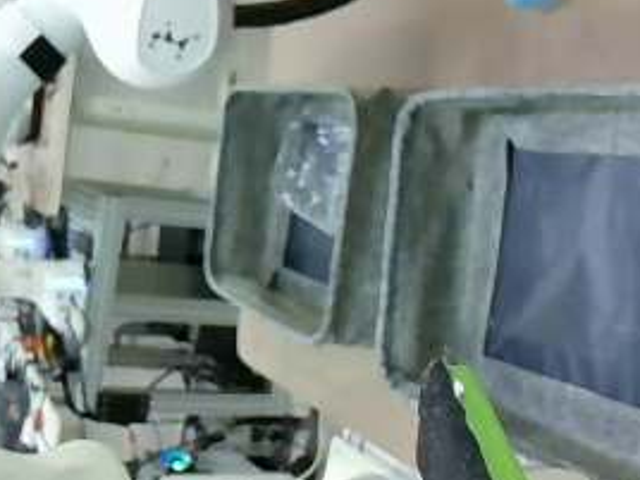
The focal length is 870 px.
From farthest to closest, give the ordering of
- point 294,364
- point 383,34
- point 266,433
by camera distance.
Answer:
point 266,433, point 294,364, point 383,34

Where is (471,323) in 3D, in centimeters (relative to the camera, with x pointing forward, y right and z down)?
(66.9, 11.8, 6.4)

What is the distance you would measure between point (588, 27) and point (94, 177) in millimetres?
2461

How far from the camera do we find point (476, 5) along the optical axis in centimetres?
70.3

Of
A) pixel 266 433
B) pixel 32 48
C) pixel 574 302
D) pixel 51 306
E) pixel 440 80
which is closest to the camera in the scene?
pixel 32 48

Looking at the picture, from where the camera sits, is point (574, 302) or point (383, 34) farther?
point (383, 34)

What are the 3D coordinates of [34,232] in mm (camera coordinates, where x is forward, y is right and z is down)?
(2310, -776, -15)

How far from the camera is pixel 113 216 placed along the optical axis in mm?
2265

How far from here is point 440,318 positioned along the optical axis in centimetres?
67.2

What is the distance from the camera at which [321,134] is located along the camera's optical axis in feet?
2.986

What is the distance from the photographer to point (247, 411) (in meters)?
2.538

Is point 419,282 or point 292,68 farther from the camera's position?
point 292,68

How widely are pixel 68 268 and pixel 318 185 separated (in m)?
1.459

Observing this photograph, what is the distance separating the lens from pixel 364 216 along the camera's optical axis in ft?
2.351

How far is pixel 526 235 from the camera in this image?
2.062 ft

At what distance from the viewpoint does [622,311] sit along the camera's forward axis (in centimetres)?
54.5

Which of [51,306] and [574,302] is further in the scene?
[51,306]

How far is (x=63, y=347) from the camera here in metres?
2.338

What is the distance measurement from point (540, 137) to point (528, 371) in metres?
0.166

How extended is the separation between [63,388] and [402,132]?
184.8 cm

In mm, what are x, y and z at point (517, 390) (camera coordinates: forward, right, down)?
(624, 145, 109)

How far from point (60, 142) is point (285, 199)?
4.762 feet

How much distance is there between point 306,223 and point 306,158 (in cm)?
6.9
